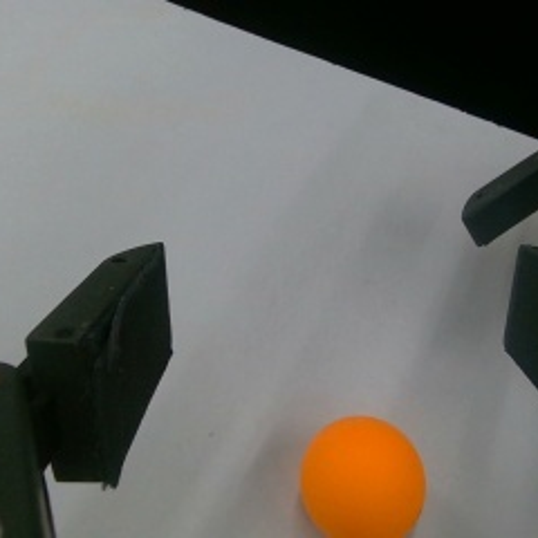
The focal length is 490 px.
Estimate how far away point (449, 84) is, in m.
0.447
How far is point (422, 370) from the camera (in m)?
0.209
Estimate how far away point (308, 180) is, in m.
0.272
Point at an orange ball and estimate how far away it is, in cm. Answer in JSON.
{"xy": [364, 469], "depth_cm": 14.4}
